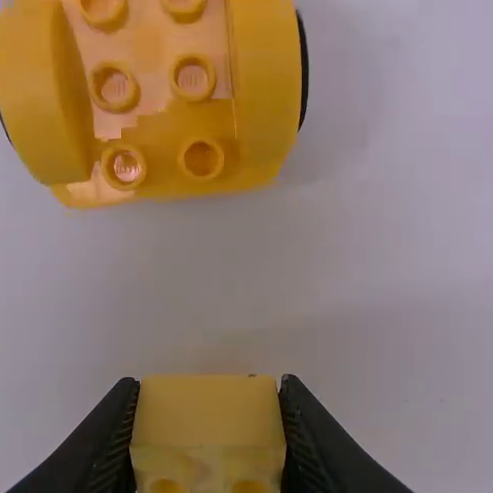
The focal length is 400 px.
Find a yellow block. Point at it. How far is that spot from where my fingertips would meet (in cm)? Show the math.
Where the fingertips would meet: at (207, 398), depth ≈ 9.5 cm
Yellow block: at (206, 431), depth ≈ 8.2 cm
Forward = object depth - fingertip depth = 8.2 - 9.5 = -1.3 cm
Right of the fingertips ≈ 0.0 cm
Down from the fingertips ≈ 0.2 cm
Total distance = sqrt(forward^2 + right^2 + down^2) = sqrt((-1.3)^2 + 0.0^2 + 0.2^2) = 1.3 cm
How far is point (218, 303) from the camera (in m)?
0.117
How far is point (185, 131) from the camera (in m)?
0.084
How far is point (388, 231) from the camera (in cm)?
11.3
